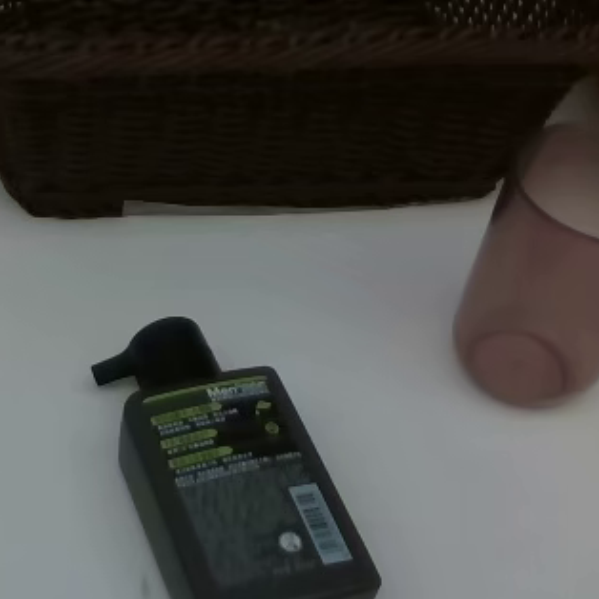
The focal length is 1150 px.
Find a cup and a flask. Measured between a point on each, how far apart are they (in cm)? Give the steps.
Cup: pixel (573, 264), depth ~ 41.2 cm
Flask: pixel (243, 504), depth ~ 39.7 cm
Gap in the image plane ~ 14.5 cm
Depth gap = 41.2 - 39.7 = 1.5 cm
Straight-line distance = sqrt(gap in the image plane**2 + depth gap**2) = sqrt(14.5**2 + 1.5**2) = 14.6 cm
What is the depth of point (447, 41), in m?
0.46
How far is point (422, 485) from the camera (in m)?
0.46
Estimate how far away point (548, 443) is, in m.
0.47
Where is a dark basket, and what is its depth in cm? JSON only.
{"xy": [281, 109], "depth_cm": 48.4}
